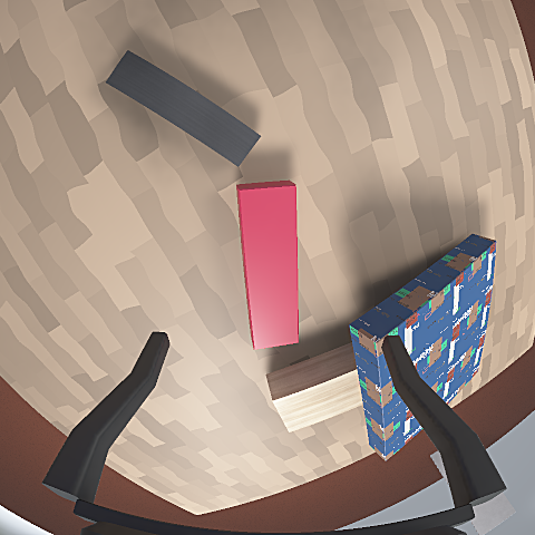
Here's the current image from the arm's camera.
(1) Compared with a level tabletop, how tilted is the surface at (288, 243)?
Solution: 0°.
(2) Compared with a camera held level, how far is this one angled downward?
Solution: 64°.
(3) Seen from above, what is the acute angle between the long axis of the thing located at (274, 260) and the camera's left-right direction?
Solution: 87°.
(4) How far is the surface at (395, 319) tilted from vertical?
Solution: 1°.
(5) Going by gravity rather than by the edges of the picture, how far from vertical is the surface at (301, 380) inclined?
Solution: 0°.
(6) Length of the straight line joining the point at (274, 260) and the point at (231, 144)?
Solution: 74 millimeters.
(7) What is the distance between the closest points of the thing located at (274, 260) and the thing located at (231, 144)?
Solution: 12 millimeters.
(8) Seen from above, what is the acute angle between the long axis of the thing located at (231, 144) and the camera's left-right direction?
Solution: 36°.
